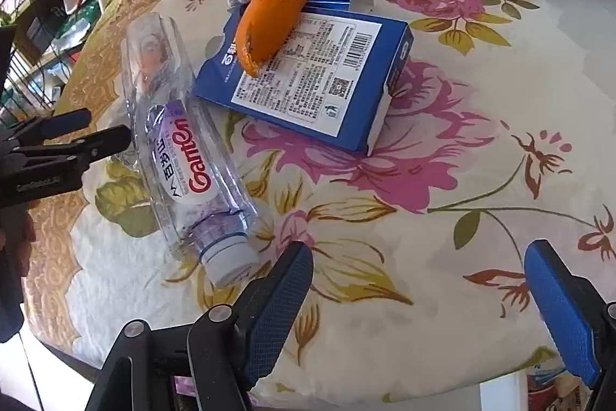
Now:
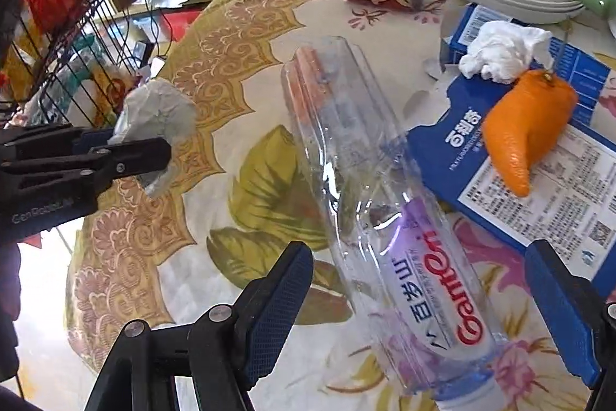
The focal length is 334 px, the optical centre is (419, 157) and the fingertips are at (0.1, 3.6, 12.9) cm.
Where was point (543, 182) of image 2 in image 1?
[287, 64]
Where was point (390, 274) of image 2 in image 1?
[156, 153]
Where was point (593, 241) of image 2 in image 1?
[333, 95]
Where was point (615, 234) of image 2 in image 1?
[353, 84]
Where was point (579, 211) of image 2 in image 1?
[317, 75]
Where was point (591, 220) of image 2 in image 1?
[329, 78]
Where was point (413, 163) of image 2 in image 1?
[181, 80]
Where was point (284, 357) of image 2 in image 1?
[140, 264]
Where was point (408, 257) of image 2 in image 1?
[164, 136]
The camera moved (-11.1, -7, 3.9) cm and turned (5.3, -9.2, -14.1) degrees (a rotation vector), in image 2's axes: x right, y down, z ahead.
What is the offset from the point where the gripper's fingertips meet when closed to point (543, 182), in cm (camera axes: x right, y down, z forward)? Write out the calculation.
Same point in image 1: (287, 64)
Lens distortion: too large to triangulate
Estimated depth ≈ 18.4 cm
Right of the camera ≈ 7.2 cm
Down from the camera ≈ 1.5 cm
From the fingertips = (right, down, depth) − fingertips = (7.2, 1.5, 18.4) − (0.1, 3.6, 12.9) = (7.1, -2.1, 5.5) cm
Between the fingers? no
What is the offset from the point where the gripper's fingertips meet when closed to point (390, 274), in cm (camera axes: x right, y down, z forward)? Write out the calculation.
Same point in image 1: (156, 153)
Lens distortion: too large to triangulate
Estimated depth ≈ 13.2 cm
Right of the camera ≈ -1.2 cm
Down from the camera ≈ 4.8 cm
From the fingertips = (right, down, depth) − fingertips = (-1.2, 4.8, 13.2) − (0.1, 3.6, 12.9) = (-1.3, 1.2, 0.3) cm
Between the fingers? maybe
